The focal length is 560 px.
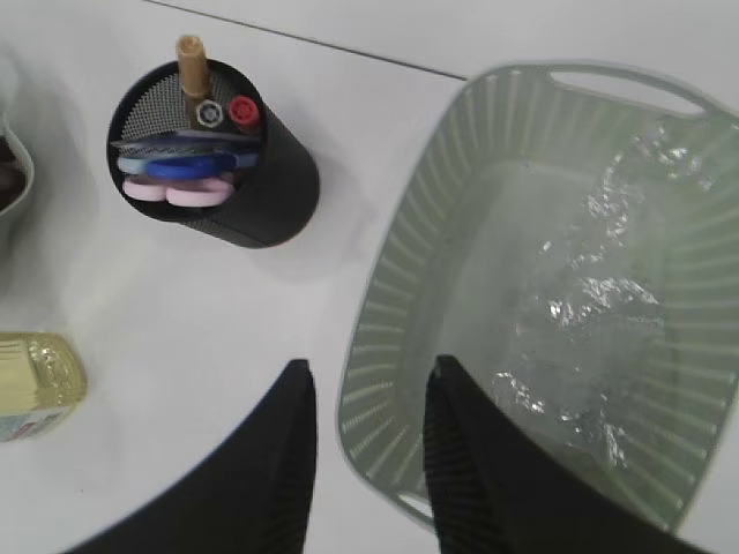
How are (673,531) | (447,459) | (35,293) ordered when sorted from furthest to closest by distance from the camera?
1. (35,293)
2. (673,531)
3. (447,459)

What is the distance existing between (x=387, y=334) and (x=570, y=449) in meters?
0.12

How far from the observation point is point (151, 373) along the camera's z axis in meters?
0.37

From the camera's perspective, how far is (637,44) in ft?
1.11

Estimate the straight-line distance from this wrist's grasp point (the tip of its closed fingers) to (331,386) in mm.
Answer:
232

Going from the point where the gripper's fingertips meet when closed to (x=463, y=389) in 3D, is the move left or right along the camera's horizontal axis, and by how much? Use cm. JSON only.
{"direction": "right", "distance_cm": 1.7}

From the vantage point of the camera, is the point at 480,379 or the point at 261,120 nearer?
the point at 261,120

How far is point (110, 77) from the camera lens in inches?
16.00

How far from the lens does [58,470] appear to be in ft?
1.21

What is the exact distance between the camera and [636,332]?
0.31 meters

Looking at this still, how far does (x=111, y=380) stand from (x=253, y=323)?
102 millimetres

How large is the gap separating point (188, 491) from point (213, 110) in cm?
22.8

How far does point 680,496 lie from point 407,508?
0.359 feet

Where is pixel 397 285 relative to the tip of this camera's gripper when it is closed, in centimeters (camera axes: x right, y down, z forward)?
(1.5, -1.0, 17.4)

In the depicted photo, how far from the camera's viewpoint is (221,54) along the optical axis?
39.3 cm

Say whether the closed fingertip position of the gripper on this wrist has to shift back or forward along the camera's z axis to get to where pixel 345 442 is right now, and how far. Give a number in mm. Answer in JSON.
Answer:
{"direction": "forward", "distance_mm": 129}

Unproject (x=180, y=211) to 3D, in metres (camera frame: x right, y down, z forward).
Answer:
(-0.090, -0.021, 0.268)

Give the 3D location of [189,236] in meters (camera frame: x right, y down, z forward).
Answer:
(-0.121, -0.013, 0.377)

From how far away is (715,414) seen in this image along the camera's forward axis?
0.765 ft

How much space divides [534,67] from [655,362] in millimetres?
169

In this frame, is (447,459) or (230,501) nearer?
(230,501)

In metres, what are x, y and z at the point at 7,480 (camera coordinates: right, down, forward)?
(-0.239, 0.147, 0.373)

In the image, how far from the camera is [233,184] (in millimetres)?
274

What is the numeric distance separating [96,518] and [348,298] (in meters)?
0.21

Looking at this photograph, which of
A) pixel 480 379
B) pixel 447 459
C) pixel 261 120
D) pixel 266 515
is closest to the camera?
pixel 266 515

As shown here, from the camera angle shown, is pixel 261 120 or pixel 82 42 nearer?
pixel 261 120

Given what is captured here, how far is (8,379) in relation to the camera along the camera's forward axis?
0.32m
